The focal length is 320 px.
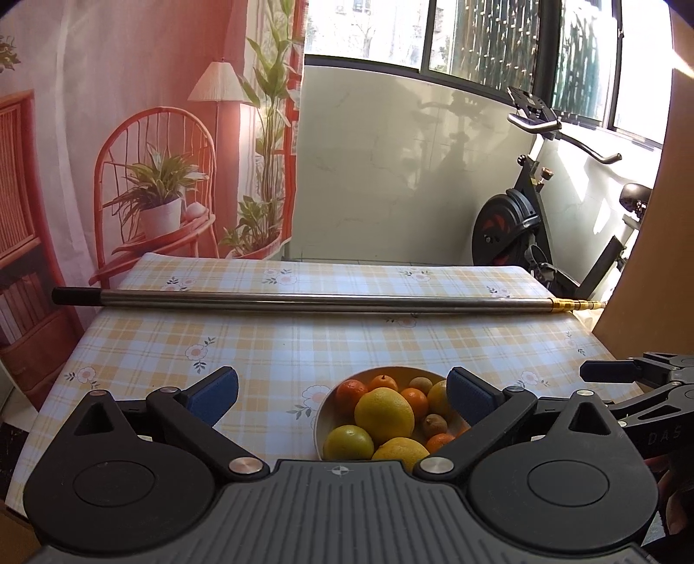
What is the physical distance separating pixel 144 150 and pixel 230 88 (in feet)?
1.138

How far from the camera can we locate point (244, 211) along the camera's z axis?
42.58 inches

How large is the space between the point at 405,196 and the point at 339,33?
2.999 ft

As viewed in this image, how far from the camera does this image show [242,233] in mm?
1108

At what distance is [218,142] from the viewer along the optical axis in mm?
835

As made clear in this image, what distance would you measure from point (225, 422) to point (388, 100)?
1.490 m

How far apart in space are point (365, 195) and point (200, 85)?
1.010 metres

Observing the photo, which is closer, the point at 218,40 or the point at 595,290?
the point at 218,40

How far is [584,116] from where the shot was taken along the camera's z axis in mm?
1125

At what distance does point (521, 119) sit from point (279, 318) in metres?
1.088

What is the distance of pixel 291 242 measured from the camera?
62.92 inches

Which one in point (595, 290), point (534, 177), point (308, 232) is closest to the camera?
point (595, 290)

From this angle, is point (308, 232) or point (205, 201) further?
point (308, 232)

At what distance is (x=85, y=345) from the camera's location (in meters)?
0.370

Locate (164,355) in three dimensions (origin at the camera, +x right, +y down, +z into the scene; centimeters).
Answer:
(-24.0, 8.4, 39.0)

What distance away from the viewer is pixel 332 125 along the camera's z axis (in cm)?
134.7

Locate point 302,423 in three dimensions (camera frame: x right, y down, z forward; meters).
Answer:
(-0.043, 0.143, 0.338)

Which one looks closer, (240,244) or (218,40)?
(218,40)

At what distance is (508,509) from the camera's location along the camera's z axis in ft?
0.142

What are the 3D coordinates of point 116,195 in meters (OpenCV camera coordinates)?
(-0.507, -0.221, 0.579)

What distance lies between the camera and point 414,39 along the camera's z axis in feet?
4.053

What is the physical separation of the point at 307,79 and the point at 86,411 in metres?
1.518

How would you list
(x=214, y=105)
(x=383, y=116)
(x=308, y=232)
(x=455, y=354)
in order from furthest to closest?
(x=308, y=232)
(x=383, y=116)
(x=214, y=105)
(x=455, y=354)
